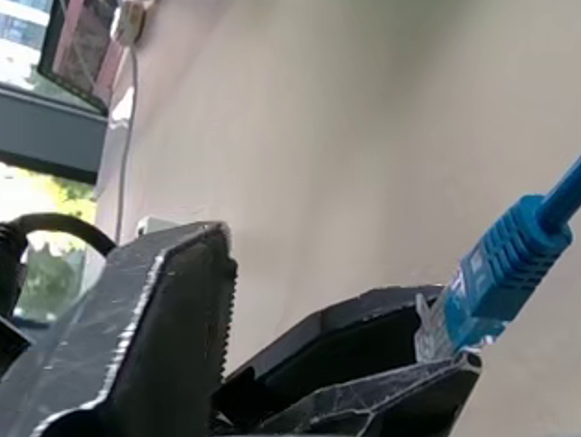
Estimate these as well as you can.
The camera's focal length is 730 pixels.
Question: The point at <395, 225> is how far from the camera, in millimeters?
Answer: 211 mm

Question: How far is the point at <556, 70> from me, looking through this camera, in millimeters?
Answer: 161 mm

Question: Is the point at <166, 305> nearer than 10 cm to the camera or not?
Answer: yep

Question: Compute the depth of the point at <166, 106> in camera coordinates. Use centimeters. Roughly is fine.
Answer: 59 cm

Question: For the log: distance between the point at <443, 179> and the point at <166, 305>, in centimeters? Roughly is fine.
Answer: 13 cm

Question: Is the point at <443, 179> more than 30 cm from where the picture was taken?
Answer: nope

